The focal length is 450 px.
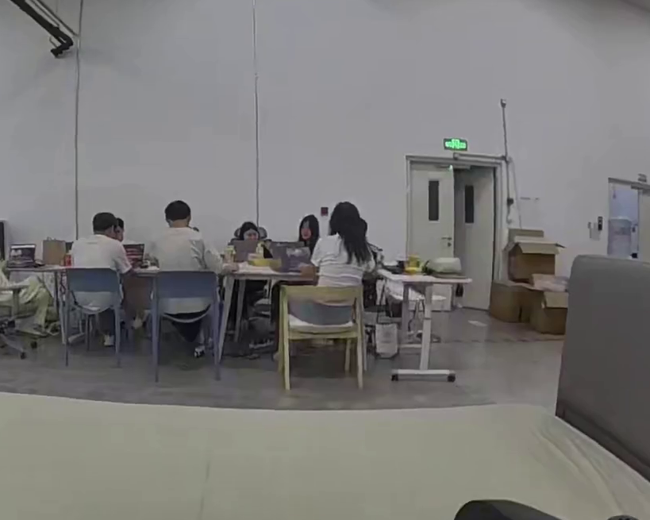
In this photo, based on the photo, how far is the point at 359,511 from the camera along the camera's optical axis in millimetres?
833

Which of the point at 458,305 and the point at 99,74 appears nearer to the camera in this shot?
the point at 99,74

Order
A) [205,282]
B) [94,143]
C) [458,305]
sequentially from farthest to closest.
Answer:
[458,305] > [94,143] > [205,282]

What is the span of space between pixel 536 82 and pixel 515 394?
18.051ft

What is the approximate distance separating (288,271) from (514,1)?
6.208m

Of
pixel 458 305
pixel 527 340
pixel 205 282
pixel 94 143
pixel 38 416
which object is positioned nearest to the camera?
pixel 38 416

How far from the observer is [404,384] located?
3.215 m

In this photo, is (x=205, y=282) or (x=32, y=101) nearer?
(x=205, y=282)

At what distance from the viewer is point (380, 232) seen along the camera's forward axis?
6315 mm

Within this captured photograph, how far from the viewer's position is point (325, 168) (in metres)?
6.148

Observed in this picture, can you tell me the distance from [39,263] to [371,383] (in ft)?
11.125

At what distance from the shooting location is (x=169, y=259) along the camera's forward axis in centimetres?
309.3

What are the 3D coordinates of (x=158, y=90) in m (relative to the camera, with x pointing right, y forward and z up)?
(-2.223, 5.749, 2.431)

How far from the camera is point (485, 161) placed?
6.482 m

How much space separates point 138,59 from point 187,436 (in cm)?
607.9

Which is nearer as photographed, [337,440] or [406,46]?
[337,440]

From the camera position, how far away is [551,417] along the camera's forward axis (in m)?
1.316

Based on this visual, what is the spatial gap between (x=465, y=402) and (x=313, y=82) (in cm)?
475.3

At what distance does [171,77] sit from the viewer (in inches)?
226.91

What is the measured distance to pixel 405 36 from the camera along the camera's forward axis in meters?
6.184

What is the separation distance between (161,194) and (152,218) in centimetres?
35.4

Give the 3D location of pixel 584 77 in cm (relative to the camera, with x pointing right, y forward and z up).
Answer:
(454.3, 665.2, 304.8)

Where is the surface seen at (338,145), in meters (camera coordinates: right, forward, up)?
(0.222, 6.153, 1.566)
